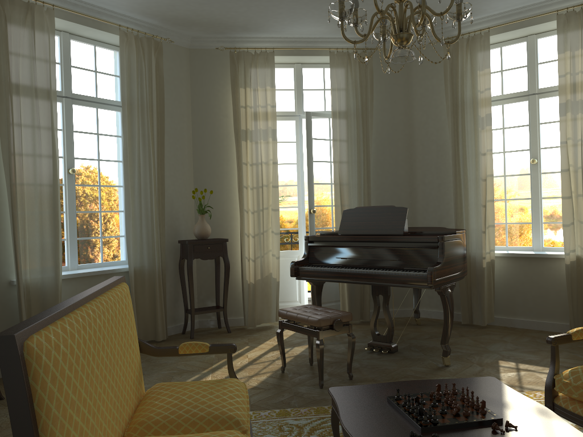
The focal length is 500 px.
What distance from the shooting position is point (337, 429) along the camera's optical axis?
2524 millimetres

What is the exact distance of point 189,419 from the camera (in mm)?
2050

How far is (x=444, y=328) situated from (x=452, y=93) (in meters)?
2.98

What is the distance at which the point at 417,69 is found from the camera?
6499mm

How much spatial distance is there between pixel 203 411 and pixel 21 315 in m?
3.10

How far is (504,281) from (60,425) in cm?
546

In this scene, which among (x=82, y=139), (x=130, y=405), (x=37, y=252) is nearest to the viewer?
(x=130, y=405)

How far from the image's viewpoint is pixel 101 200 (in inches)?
223

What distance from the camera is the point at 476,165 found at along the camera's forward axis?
5.85 m

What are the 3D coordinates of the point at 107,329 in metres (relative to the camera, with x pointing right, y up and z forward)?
(-0.73, -0.44, 1.99)

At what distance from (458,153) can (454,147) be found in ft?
0.29

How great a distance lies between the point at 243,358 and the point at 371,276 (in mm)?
1486

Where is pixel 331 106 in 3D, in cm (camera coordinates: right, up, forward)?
(53, 152, 680)

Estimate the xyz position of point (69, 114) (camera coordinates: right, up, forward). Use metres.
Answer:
(-2.36, 1.10, 5.37)

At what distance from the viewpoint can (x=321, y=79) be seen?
6.79 metres

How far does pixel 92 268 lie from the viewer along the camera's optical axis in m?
5.54

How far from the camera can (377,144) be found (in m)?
6.55

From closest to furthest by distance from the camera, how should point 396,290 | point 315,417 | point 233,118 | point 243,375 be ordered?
point 315,417 < point 243,375 < point 233,118 < point 396,290

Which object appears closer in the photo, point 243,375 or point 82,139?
point 243,375

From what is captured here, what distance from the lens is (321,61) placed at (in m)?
6.68

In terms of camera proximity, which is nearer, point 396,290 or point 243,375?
point 243,375

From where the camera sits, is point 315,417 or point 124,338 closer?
point 124,338

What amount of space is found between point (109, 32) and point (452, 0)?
13.8ft
